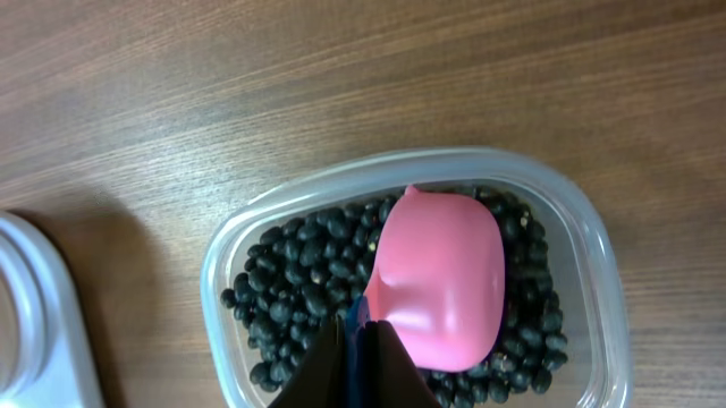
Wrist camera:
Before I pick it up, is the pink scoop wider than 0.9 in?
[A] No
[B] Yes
B

